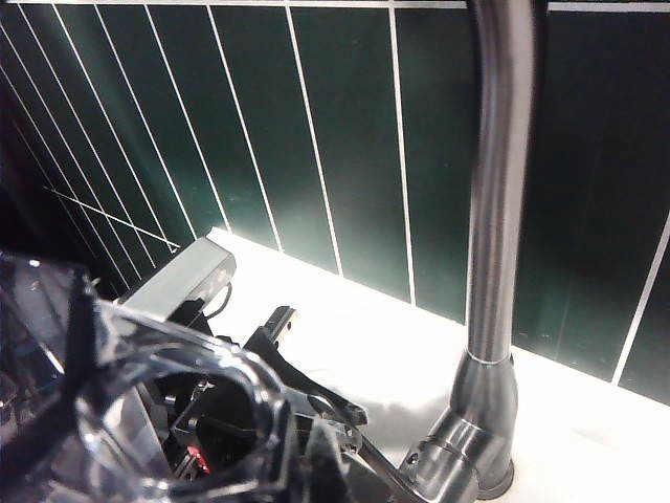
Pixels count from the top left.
**Question:** Please identify which of the surface at x=86, y=163 and the surface at x=220, y=390 is nearest the camera.
a) the surface at x=220, y=390 b) the surface at x=86, y=163
**Answer:** a)

**Question:** Distance of the surface at x=220, y=390 relative to the mug located at x=158, y=389?
a) 8.2 cm b) 3.9 cm c) 17.2 cm d) 36.0 cm
**Answer:** b)

**Question:** Give the depth of the surface at x=498, y=435 relative to the camera.
a) 17.0 cm b) 28.7 cm
**Answer:** b)

**Question:** Estimate the distance from the camera to the mug located at x=158, y=389.
a) 53.9 cm b) 27.3 cm
**Answer:** b)

**Question:** Determine whether the surface at x=505, y=341 is positioned at a distance of less than 50 cm from the camera.
a) No b) Yes
**Answer:** b)

**Question:** depth from camera for the surface at x=585, y=165
a) 24.9 cm b) 13.4 cm c) 46.5 cm
**Answer:** a)

**Question:** What's the range from the camera to the surface at x=467, y=412?
a) 10.4 cm b) 28.2 cm c) 17.1 cm d) 6.3 cm
**Answer:** b)

**Question:** Checking: how far is the surface at x=504, y=378 from my camera right now?
a) 46.7 cm b) 147.1 cm c) 82.9 cm d) 26.3 cm
**Answer:** d)

